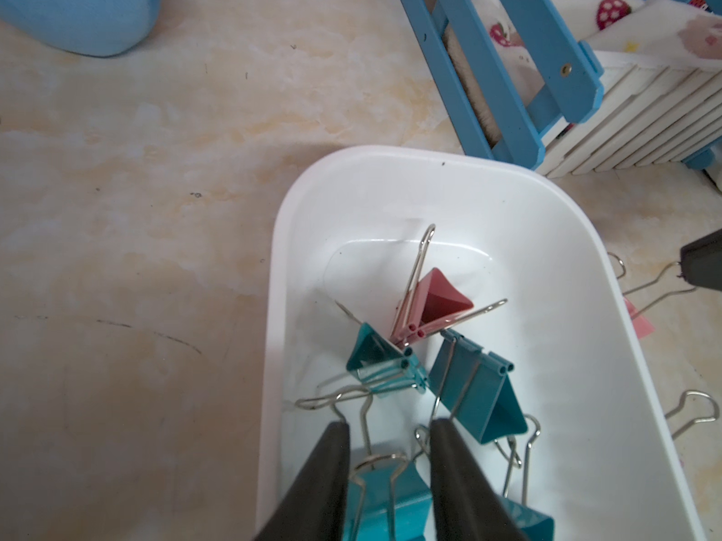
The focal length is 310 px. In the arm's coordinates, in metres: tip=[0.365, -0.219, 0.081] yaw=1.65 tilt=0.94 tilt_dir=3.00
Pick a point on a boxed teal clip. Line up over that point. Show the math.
Boxed teal clip: pixel (390, 500)
Where the gripper would land: (344, 430)
Gap right in the image ~ 0.015 m
Gap up in the image ~ -0.023 m
Image right, in the arm's axes = (cos(yaw), sin(yaw)) = (cos(1.65), sin(1.65)) = (-0.079, 0.997)
Image up, in the arm's axes = (-sin(yaw), cos(yaw)) = (-0.997, -0.079)
Move = gap right * image right + gap up * image up = 0.015 * (-0.079, 0.997) + (-0.023) * (-0.997, -0.079) = (0.022, 0.017) m
Goal = tip + move = (0.365, -0.219) + (0.022, 0.017) = (0.387, -0.202) m
Length of the move = sqrt(0.022**2 + 0.017**2) = 0.028 m
Lined up already (within 0.02 m)? 0.028 >= 0.02, so no
